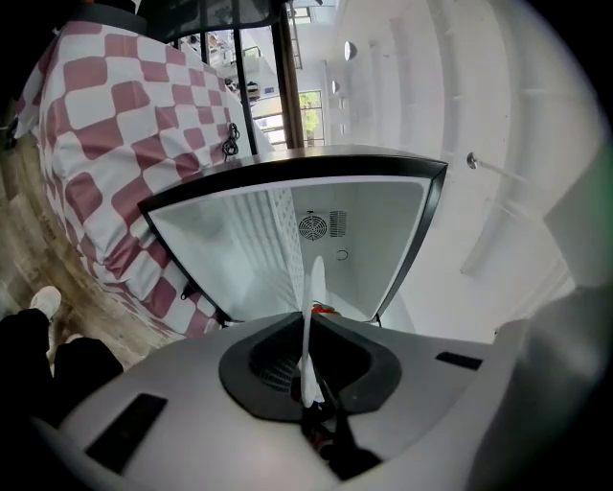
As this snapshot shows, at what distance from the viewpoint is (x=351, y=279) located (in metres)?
0.450

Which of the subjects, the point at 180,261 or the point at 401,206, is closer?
the point at 401,206

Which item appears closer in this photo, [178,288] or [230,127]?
[178,288]

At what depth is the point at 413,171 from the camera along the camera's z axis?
0.124 metres

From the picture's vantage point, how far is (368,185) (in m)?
0.288

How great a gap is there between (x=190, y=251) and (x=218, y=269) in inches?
4.02

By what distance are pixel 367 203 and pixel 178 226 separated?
401 mm

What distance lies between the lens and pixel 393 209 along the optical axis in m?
0.210

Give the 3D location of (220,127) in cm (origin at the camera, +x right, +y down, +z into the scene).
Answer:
(-32.5, -44.8, 41.4)

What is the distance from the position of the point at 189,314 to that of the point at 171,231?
0.687 ft

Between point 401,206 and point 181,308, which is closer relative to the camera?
point 401,206

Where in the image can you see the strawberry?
(323, 310)

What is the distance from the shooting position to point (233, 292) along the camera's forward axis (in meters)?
0.395

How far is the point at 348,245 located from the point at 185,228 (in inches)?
16.91

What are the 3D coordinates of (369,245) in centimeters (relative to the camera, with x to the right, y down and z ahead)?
(15.0, 0.4, 32.8)

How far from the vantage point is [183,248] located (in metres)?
0.241

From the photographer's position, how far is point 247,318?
1.263ft

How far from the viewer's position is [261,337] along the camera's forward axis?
0.069 meters
